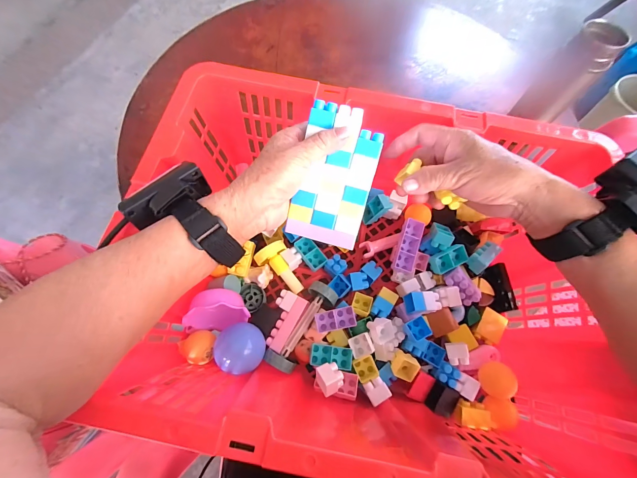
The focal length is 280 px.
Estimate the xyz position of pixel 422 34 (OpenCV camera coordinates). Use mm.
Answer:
(220, -430, 600)

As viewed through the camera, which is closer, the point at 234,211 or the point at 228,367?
the point at 234,211

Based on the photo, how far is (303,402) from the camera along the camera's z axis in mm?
312

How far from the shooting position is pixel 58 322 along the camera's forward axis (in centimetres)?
17.2

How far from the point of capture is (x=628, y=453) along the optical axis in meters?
0.223

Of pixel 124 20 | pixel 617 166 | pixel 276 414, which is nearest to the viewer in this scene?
pixel 617 166

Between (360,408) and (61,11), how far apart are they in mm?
2003

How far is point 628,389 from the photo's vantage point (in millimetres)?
237

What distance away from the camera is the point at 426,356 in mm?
354

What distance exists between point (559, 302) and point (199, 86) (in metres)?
0.460

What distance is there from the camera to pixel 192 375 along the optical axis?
296 mm

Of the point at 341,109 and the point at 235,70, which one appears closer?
the point at 341,109

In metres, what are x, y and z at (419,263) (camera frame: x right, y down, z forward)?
(0.141, 0.034, 0.399)

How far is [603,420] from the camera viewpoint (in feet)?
0.814

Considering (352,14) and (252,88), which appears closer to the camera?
(252,88)

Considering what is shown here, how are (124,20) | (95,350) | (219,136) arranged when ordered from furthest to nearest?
(124,20) → (219,136) → (95,350)

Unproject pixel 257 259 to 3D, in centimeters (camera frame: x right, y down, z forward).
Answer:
(-8.0, 2.8, 37.4)

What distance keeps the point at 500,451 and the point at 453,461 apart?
0.319 ft

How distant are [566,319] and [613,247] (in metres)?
0.130

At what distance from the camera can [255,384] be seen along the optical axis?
31.6cm

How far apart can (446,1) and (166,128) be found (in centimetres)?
167.3

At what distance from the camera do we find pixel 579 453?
253 mm
